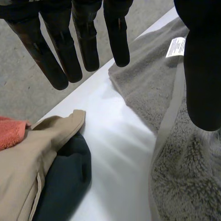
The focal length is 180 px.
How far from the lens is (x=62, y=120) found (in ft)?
1.296

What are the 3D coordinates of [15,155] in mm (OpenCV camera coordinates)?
(-117, 55, 224)

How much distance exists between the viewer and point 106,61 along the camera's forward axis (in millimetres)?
697

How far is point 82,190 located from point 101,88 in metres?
0.304

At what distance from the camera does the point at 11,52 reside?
0.538 meters

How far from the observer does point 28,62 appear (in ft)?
1.859

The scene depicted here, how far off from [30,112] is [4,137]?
0.370 metres

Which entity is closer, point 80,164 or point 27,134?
point 80,164

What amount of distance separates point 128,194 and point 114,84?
288mm

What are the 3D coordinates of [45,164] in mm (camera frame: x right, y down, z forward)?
(-78, 65, 218)

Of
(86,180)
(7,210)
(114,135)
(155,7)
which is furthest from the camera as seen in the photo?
(155,7)

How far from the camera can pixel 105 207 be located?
0.618ft

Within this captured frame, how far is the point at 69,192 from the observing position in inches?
7.82

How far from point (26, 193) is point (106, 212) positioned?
3.23 inches

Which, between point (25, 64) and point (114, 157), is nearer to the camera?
point (114, 157)

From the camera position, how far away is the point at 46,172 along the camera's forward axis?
0.215 metres

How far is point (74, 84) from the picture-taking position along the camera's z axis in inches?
25.58

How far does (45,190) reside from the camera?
197 mm

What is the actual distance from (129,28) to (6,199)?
27.72 inches

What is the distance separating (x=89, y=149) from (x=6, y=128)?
0.415ft

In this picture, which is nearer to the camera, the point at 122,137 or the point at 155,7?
the point at 122,137

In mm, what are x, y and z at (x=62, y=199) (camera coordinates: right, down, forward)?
(-51, 95, 193)

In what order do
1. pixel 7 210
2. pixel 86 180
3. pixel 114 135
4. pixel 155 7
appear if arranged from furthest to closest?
pixel 155 7
pixel 114 135
pixel 86 180
pixel 7 210
